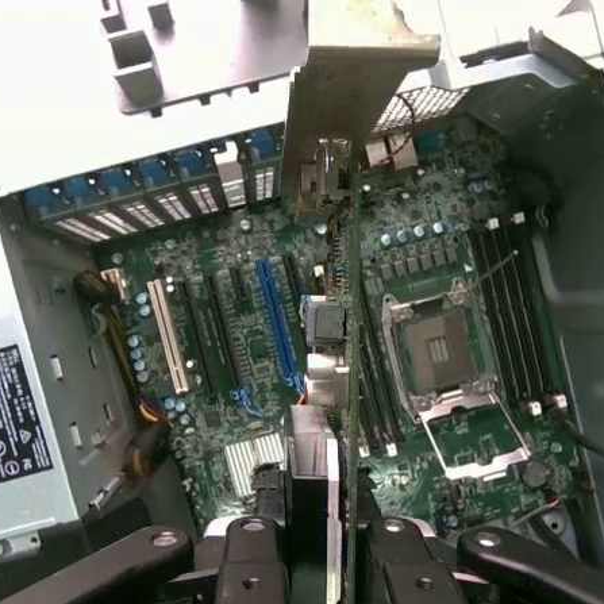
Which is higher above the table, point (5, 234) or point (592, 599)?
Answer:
point (592, 599)
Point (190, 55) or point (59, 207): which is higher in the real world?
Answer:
point (59, 207)
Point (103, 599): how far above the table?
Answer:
34.0 cm
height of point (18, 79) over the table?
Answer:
0.0 cm
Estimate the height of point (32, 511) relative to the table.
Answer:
16.2 cm
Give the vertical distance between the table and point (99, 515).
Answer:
15.0 cm
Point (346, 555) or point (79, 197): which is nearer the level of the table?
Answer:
point (79, 197)
